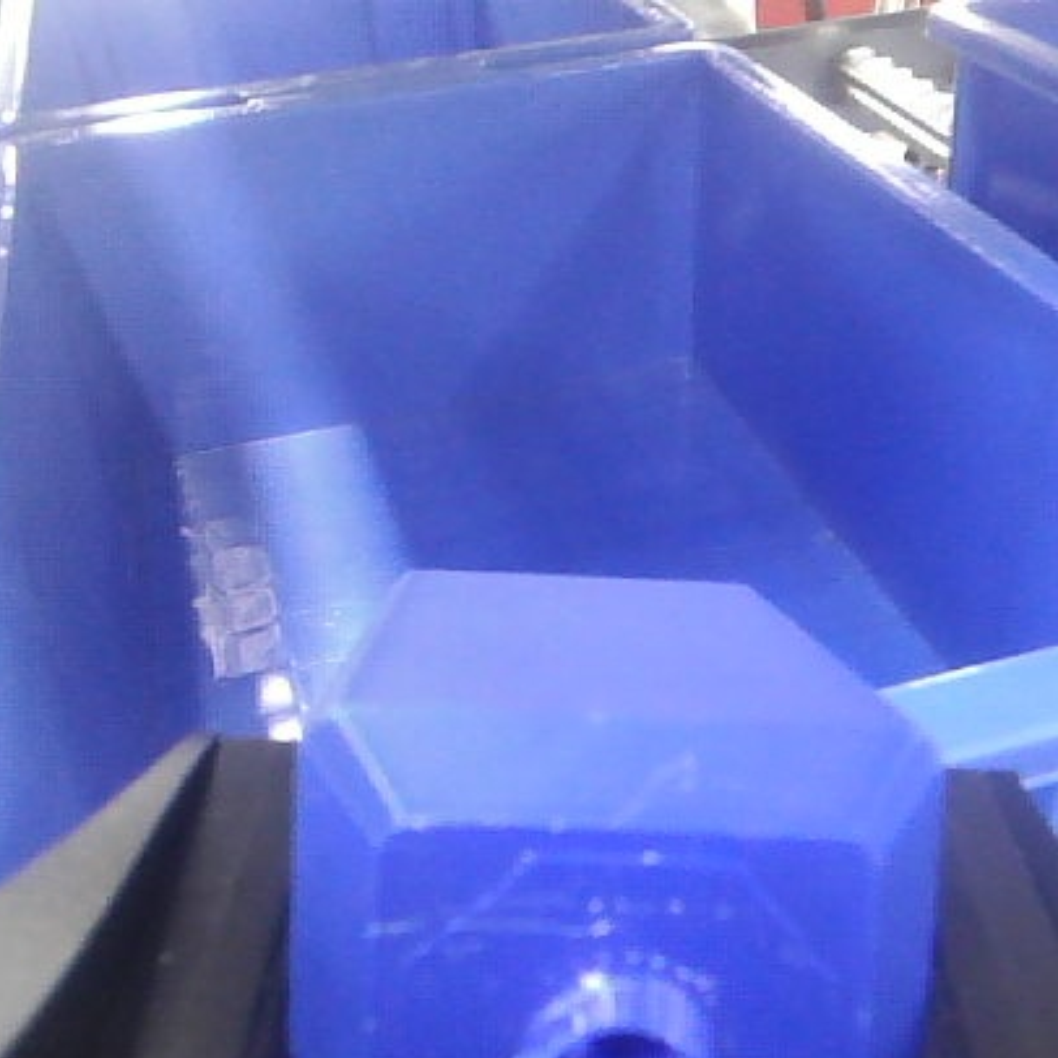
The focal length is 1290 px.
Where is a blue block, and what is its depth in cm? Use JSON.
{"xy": [616, 853], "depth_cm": 7.5}
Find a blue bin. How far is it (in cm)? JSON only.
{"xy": [76, 63], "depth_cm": 77.7}
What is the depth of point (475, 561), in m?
0.593
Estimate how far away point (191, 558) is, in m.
0.603
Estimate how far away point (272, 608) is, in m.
0.569
